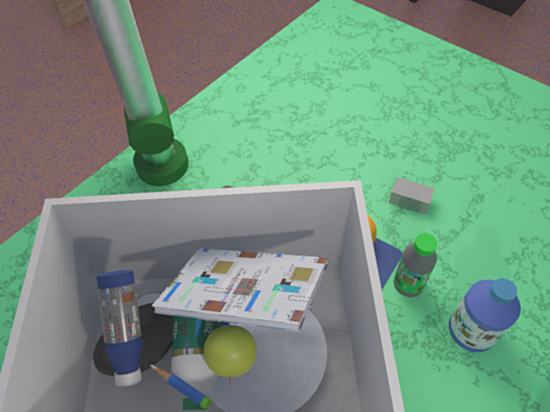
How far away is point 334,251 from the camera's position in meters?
0.765

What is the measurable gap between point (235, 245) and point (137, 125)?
0.832 feet

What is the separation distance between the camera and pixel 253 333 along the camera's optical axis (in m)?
0.748

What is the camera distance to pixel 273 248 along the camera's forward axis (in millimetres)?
749

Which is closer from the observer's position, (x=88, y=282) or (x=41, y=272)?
(x=41, y=272)

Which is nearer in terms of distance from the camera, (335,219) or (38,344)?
(38,344)

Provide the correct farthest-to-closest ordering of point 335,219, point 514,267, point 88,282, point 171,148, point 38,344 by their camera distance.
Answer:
point 171,148, point 514,267, point 88,282, point 335,219, point 38,344

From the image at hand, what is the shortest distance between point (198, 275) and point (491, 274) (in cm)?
47.4

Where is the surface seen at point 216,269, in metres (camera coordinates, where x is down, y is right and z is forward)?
(0.081, -0.074, 0.635)

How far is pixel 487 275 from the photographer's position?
31.54 inches

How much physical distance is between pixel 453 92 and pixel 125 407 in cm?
84.6

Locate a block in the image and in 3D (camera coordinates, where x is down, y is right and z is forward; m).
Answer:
[412,196], at (-0.017, 0.233, 0.853)

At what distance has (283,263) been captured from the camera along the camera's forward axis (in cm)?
62.5

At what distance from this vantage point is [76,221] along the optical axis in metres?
0.662

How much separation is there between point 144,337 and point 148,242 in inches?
5.30

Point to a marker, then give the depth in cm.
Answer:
(185,388), 58.7 cm

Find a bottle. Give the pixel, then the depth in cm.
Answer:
(121, 324), 58.6 cm

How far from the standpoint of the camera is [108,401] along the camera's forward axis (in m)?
0.702

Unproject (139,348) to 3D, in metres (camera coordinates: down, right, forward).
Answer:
(0.170, -0.162, 0.600)

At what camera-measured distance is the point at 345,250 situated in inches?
29.36
